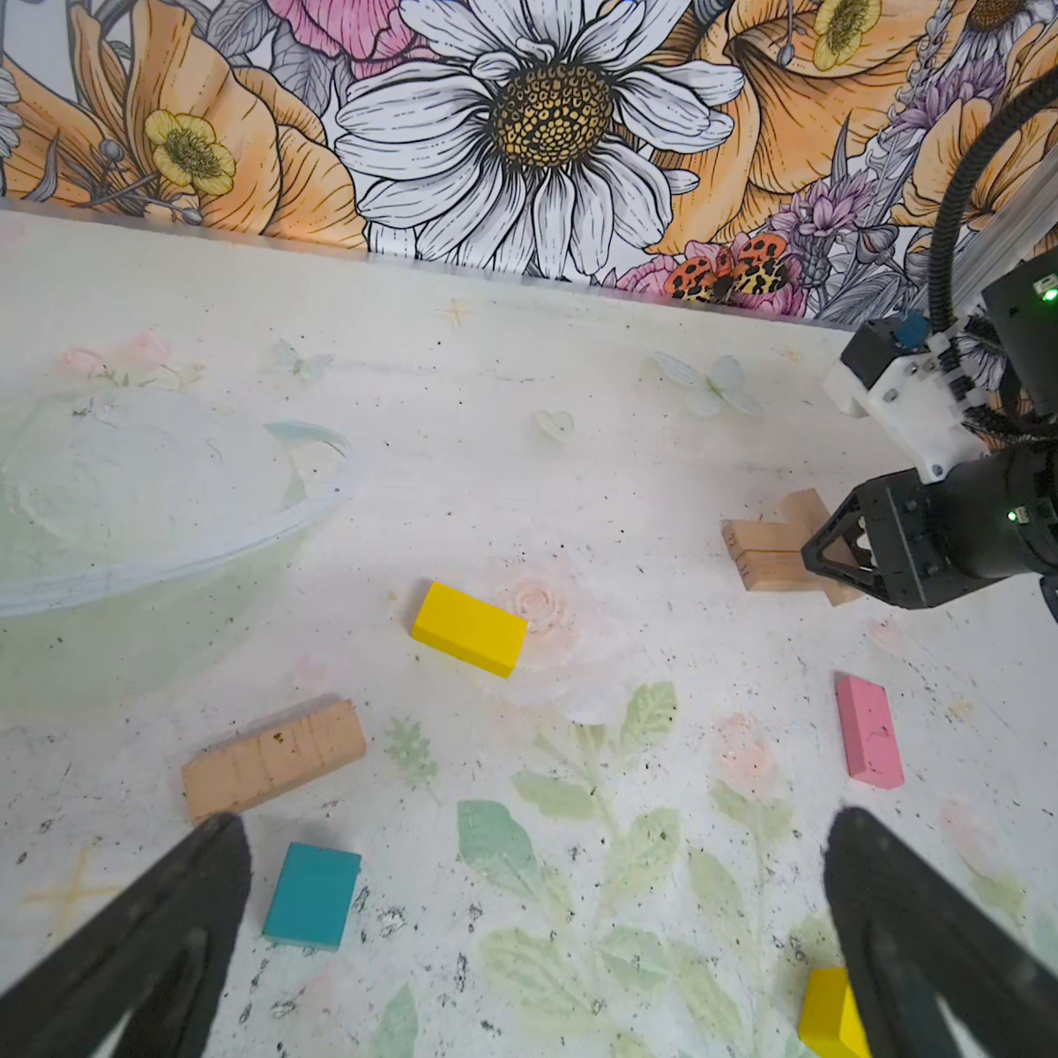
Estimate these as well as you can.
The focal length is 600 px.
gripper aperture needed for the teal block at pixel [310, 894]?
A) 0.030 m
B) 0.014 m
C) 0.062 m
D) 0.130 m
A
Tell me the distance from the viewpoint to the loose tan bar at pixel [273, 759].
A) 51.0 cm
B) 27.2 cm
B
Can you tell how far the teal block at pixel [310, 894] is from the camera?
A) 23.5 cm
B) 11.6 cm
A
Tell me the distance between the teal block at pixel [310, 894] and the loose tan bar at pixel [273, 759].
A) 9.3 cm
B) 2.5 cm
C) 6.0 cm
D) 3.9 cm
C
